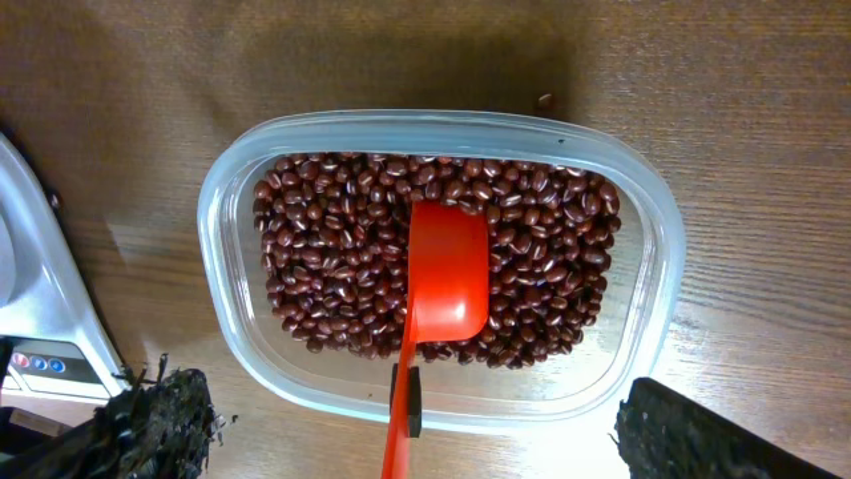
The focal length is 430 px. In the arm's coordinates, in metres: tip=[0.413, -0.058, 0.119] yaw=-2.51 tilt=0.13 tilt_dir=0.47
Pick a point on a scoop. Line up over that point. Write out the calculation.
Scoop: at (447, 241)
Where the gripper would land: (445, 269)
Error right in the image ≈ 0.000 m
Error up in the image ≈ 0.008 m
Image right, in the arm's axes = (cos(yaw), sin(yaw)) = (cos(-2.51), sin(-2.51)) = (-0.807, -0.590)
Image up, in the arm's axes = (-sin(yaw), cos(yaw)) = (0.590, -0.807)
Move = error right × image right + error up × image up = 0.000 × (-0.807, -0.590) + 0.008 × (0.590, -0.807) = (0.005, -0.006) m
New position = tip + move = (0.413, -0.058) + (0.005, -0.006) = (0.418, -0.064) m
Distance to move = √(0.005² + (-0.006)²) = 0.008 m
Already lined up (within 0.02 m)? 0.008 < 0.02, so yes
